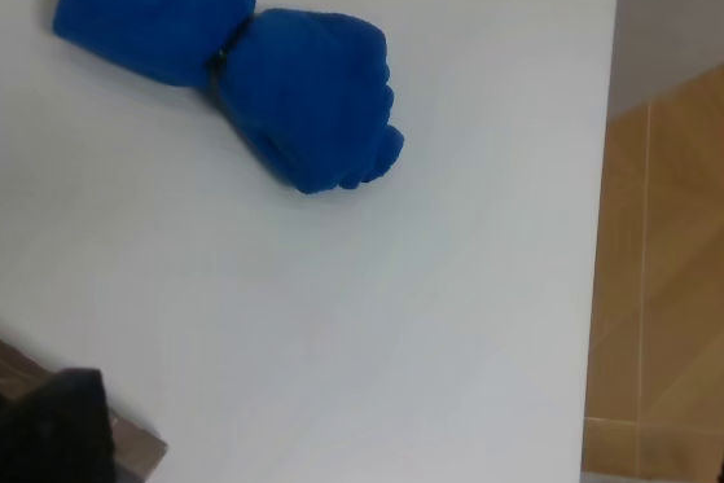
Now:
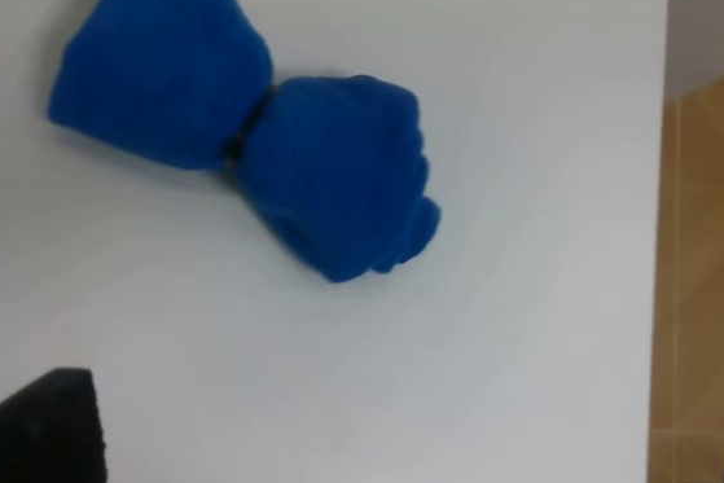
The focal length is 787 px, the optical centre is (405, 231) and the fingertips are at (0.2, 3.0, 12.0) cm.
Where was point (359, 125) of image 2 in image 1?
[331, 52]
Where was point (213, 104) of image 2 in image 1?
[199, 22]
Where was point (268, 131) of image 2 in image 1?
[248, 50]
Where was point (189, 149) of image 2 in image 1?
[175, 60]
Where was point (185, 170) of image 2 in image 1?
[173, 86]
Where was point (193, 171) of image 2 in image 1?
[180, 88]
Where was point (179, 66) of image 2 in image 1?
out of view
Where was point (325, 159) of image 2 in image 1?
[299, 78]
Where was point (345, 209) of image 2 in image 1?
[315, 122]
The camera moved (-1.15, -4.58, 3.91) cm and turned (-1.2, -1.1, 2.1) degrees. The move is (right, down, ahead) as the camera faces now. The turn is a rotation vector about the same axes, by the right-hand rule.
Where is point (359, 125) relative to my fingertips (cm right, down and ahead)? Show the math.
Match in image 1: (331, 52)
Lens distortion: small
Without the rotation = (331, 52) rotated by (1.2, 1.1, -2.1) degrees = (339, 37)
Shift in y = 37 - 125 = -88 px
Pixels from centre = 37 - 231 = -194 px
Depth = (focal length × move down - pixels from centre × move ahead) / shift = (787 × (-4.58) - (-194) × 3.91) / (-88) = (-3604.46 - (-758.54)) / (-88) = -2845.92 / (-88) = 32.3 cm
Right of the camera = (x - centre x) × depth / focal length = (359 - 405) × 32.3 / 787 = -1.9 cm
Down from the camera = (y - centre y) × depth / focal length = (125 - 231) × 32.3 / 787 = -4.4 cm
Offset = (right, down, depth) - fingertips = (-1.9, -4.4, 32.3) - (0.2, 3.0, 12.0) = (-2.1, -7.4, 20.3) cm
Would closing now pinch that exact spot? no
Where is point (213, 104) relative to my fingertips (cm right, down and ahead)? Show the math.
Match in image 1: (199, 22)
Lens distortion: small
Without the rotation = (199, 22) rotated by (1.2, 1.1, -2.1) degrees = (206, 13)
Shift in y = 13 - 104 = -91 px
Pixels from centre = 13 - 231 = -218 px
Depth = (focal length × move down - pixels from centre × move ahead) / shift = (787 × (-4.58) - (-218) × 3.91) / (-91) = (-3604.46 - (-852.38)) / (-91) = -2752.08 / (-91) = 30.2 cm
Right of the camera = (x - centre x) × depth / focal length = (213 - 405) × 30.2 / 787 = -7.4 cm
Down from the camera = (y - centre y) × depth / focal length = (104 - 231) × 30.2 / 787 = -4.9 cm
Offset = (right, down, depth) - fingertips = (-7.4, -4.9, 30.2) - (0.2, 3.0, 12.0) = (-7.6, -7.9, 18.2) cm
Would closing now pinch that exact spot? no
